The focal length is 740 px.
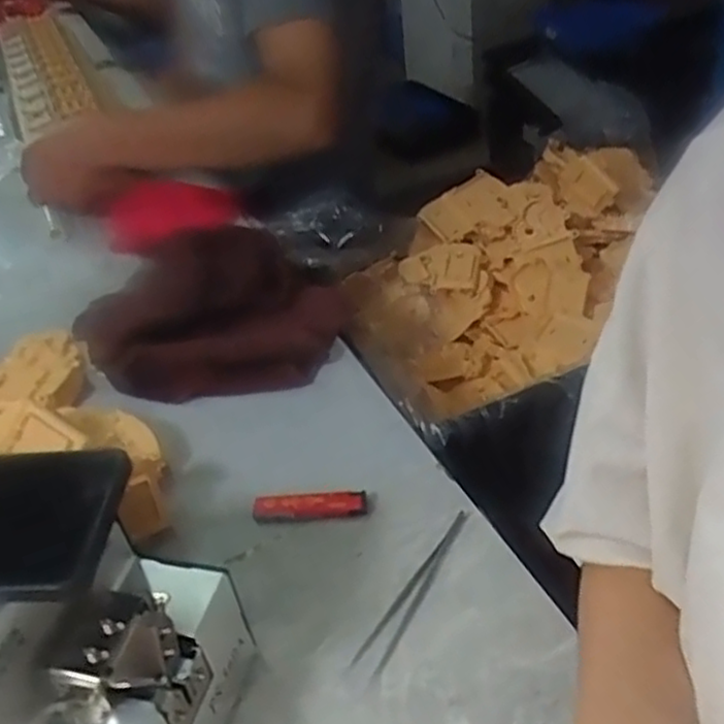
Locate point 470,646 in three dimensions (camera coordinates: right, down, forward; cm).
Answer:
(6.3, 16.5, 43.0)

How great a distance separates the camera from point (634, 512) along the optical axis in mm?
340

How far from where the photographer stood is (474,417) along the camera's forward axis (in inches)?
24.13

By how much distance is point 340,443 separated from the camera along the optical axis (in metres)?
0.570

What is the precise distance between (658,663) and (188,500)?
13.68 inches

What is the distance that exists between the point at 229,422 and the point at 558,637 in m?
0.306

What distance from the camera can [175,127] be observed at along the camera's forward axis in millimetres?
853

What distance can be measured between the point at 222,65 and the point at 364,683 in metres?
0.828

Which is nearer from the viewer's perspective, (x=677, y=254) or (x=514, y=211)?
(x=677, y=254)

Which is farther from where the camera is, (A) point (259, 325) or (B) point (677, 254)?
(A) point (259, 325)

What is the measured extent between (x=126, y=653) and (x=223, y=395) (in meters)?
0.302

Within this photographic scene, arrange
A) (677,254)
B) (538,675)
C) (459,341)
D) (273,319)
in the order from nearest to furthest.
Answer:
1. (677,254)
2. (538,675)
3. (273,319)
4. (459,341)

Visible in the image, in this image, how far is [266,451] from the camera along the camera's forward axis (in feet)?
1.897

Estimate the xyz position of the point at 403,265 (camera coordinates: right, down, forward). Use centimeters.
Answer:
(5.1, -11.7, 89.8)

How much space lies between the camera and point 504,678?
0.412 metres

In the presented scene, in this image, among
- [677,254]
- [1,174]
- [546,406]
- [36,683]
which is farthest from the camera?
[1,174]

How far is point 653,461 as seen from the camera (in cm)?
31.8

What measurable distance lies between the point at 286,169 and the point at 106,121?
0.295 meters

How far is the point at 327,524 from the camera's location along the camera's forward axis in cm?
51.0

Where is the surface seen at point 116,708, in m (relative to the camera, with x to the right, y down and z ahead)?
(-0.113, 0.159, 0.341)

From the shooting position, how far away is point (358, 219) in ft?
2.883

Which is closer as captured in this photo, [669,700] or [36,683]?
[669,700]

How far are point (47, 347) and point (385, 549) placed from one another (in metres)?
0.361
